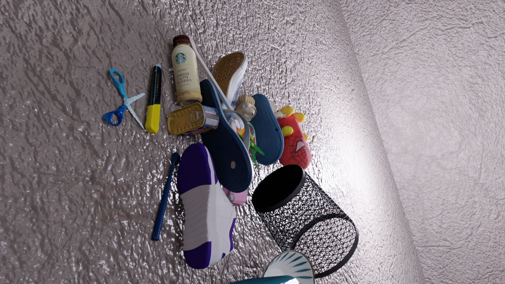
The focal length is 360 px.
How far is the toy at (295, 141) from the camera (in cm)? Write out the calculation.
Edge pixels: (289, 105), (294, 164)
True span parallel to the image plane ≈ 19.5 cm
Span in pixels = √((294 − 289)² + (164 − 105)²) = 59 px
Distance from the camera = focal length × true span ÷ span in pixels = 360 × 19.5 ÷ 59 = 119.0 cm
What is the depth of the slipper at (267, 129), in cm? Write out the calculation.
Edge pixels: (260, 93), (272, 164)
True span parallel to the image plane ≈ 20.6 cm
Span in pixels = √((272 − 260)² + (164 − 93)²) = 72 px
Distance from the camera = focal length × true span ÷ span in pixels = 360 × 20.6 ÷ 72 = 103.0 cm
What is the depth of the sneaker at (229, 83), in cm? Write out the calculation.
Edge pixels: (244, 53), (229, 104)
True span parallel to the image plane ≈ 14.1 cm
Span in pixels = √((244 − 229)² + (104 − 53)²) = 53 px
Distance from the camera = focal length × true span ÷ span in pixels = 360 × 14.1 ÷ 53 = 95.8 cm
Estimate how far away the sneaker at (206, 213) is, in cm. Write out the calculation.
Edge pixels: (199, 143), (210, 265)
True span parallel to the image plane ≈ 25.1 cm
Span in pixels = √((210 − 199)² + (265 − 143)²) = 122 px
Distance from the camera = focal length × true span ÷ span in pixels = 360 × 25.1 ÷ 122 = 74.1 cm
